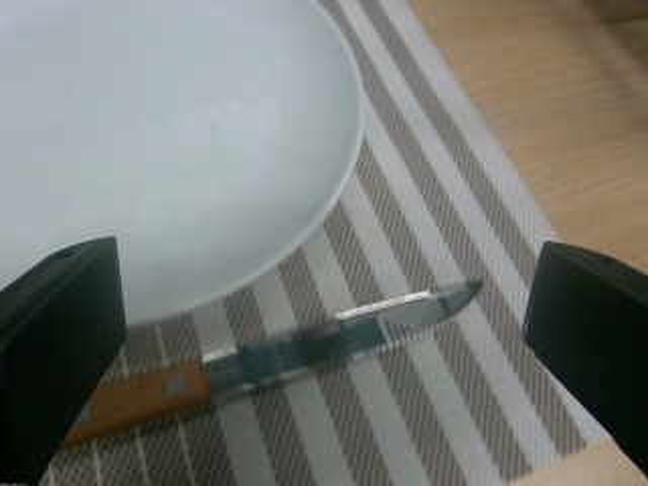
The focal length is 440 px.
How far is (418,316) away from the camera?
0.161 m

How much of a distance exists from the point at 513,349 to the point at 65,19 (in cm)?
23.6

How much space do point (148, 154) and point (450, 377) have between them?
0.140 meters

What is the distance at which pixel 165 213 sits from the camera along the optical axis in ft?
0.524

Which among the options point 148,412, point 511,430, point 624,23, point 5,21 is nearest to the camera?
point 148,412

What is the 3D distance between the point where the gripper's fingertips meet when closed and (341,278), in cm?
5.1

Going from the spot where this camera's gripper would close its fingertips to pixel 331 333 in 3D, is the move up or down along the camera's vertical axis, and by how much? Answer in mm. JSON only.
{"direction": "down", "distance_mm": 23}

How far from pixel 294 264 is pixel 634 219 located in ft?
0.495

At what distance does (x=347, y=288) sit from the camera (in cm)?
16.2

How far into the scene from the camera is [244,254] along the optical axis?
0.148 m

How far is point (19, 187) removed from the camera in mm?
153

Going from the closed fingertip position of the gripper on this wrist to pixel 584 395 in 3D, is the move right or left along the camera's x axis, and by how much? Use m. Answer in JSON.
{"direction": "right", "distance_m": 0.046}

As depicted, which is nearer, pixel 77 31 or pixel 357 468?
pixel 357 468

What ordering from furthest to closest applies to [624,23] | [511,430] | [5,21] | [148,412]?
[624,23], [5,21], [511,430], [148,412]

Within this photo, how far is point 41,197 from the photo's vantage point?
153 mm

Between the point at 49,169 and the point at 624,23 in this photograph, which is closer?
the point at 49,169

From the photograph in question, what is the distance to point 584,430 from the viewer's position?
155mm

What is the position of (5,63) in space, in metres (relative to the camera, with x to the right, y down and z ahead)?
(-0.137, -0.077, 0.176)

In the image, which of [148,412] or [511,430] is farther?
[511,430]

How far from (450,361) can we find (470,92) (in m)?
0.134

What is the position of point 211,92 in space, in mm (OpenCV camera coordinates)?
(-49, -66, 189)

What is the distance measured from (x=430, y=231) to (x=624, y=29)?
194mm

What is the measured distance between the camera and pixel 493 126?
0.700ft

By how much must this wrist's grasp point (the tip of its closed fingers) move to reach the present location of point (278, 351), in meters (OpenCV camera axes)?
(-0.014, 0.028, 0.029)

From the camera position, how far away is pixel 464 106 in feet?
0.708

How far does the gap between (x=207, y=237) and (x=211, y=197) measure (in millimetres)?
19

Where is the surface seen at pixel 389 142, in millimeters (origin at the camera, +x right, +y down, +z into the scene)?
(28, -44, 197)
